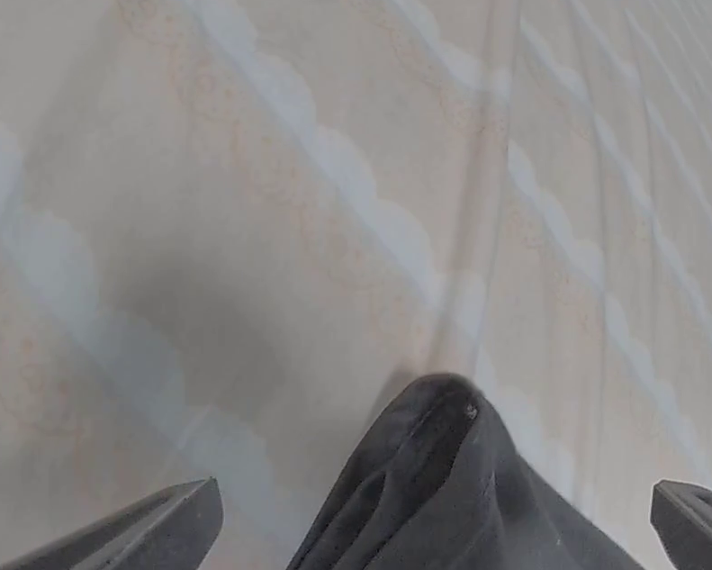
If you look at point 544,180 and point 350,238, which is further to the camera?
point 544,180

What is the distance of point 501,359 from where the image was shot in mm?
151

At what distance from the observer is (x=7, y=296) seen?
0.297 ft

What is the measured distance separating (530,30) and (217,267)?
0.195 metres

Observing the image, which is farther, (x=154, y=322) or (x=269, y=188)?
(x=269, y=188)

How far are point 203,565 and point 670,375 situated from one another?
0.726 ft

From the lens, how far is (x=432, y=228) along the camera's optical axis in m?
0.148

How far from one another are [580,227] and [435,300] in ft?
0.299

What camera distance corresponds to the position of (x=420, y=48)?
16.5 centimetres

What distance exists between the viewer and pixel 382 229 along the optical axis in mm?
139

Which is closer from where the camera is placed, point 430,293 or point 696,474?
point 430,293

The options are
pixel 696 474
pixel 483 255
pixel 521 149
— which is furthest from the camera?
pixel 696 474

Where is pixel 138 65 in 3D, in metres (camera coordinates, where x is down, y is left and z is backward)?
(-0.057, 0.060, -0.114)

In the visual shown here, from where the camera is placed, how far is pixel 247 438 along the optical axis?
0.109 metres

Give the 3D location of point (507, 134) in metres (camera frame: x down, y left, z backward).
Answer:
(-0.060, -0.059, -0.173)

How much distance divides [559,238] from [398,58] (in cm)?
9.6

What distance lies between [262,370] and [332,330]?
0.022 meters

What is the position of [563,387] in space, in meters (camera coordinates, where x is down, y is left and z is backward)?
(0.039, -0.077, -0.163)

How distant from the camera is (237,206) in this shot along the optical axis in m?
0.120

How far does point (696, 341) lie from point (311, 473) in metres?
0.233

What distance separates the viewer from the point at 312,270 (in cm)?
12.6

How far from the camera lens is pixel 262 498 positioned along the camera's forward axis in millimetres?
107

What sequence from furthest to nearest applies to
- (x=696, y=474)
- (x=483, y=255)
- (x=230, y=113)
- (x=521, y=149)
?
(x=696, y=474)
(x=521, y=149)
(x=483, y=255)
(x=230, y=113)
